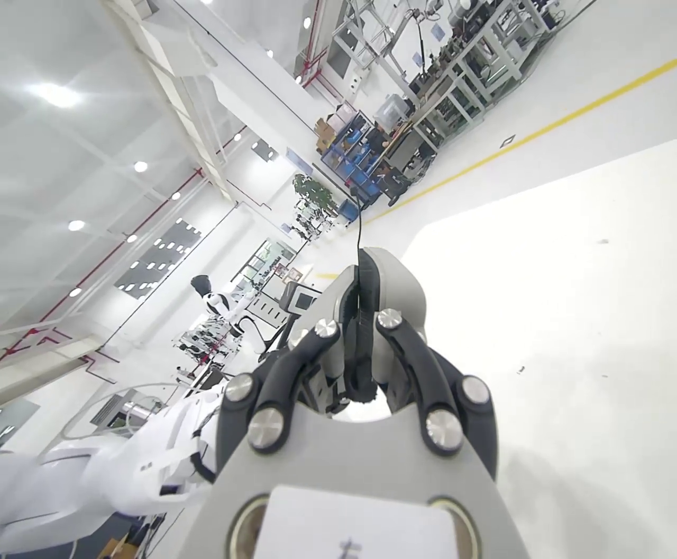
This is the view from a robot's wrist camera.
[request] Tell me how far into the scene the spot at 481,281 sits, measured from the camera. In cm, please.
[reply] 44.3 centimeters
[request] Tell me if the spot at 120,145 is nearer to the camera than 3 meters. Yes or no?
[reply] No
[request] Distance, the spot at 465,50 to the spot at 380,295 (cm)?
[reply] 409.5 centimeters
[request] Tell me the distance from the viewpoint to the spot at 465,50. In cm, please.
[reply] 293.8 centimeters
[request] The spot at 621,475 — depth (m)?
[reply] 0.187 meters
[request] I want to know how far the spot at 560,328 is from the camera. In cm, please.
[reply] 29.1 centimeters
